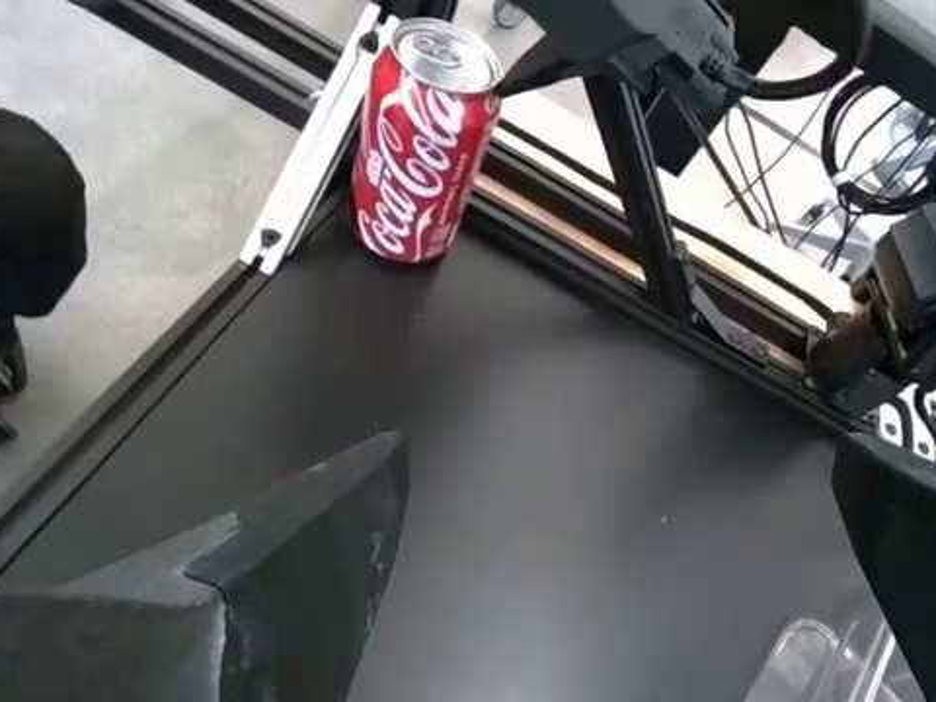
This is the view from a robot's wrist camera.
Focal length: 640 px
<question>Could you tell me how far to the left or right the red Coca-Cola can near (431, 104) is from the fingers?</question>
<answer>Estimate: 7.0 cm left.</answer>
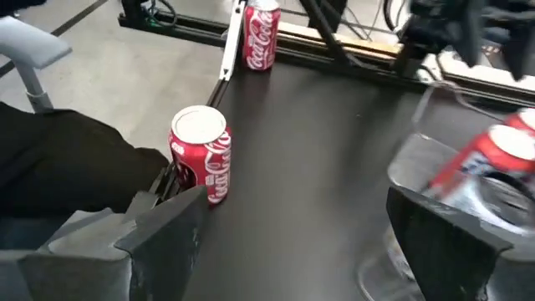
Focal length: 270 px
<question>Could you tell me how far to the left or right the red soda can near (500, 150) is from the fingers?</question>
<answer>Estimate: 26.1 cm right.</answer>
